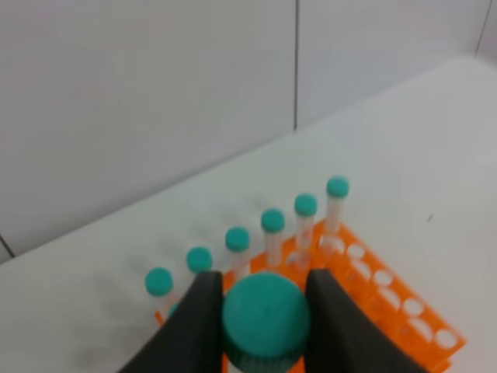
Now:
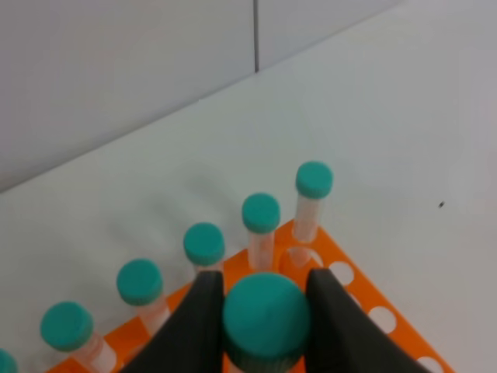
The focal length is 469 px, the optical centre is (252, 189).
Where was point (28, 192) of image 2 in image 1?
[156, 221]
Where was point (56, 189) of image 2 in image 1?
[175, 220]
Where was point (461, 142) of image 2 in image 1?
[467, 191]
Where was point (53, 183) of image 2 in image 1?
[173, 216]
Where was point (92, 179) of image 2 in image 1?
[198, 213]
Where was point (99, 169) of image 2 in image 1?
[203, 207]
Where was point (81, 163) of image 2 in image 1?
[191, 202]
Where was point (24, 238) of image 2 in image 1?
[157, 250]
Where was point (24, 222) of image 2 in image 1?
[156, 240]
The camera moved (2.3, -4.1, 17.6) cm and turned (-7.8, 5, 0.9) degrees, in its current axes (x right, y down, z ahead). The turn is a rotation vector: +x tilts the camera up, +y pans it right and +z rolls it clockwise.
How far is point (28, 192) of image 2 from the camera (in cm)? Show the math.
Same point in image 1: (156, 221)
Lens distortion: small
With the camera's turn undone = (156, 221) rotated by (7.8, -5, -0.9) degrees = (112, 159)
Shift in x = 112 - 28 = 84 px
Pixels from centre = 112 - 252 = -140 px
Depth = (focal length * move right - pixels from centre * move ahead) / shift = (469 * 2.3 - (-140) * 17.6) / 84 = (1078.7 - (-2464)) / 84 = 3542.7 / 84 = 42.2 cm
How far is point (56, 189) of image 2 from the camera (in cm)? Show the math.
Same point in image 1: (175, 220)
Lens distortion: small
With the camera's turn undone = (175, 220) rotated by (7.8, -5, -0.9) degrees = (132, 158)
Shift in x = 132 - 56 = 76 px
Pixels from centre = 132 - 252 = -120 px
Depth = (focal length * move right - pixels from centre * move ahead) / shift = (469 * 2.3 - (-120) * 17.6) / 76 = (1078.7 - (-2112)) / 76 = 3190.7 / 76 = 42.0 cm
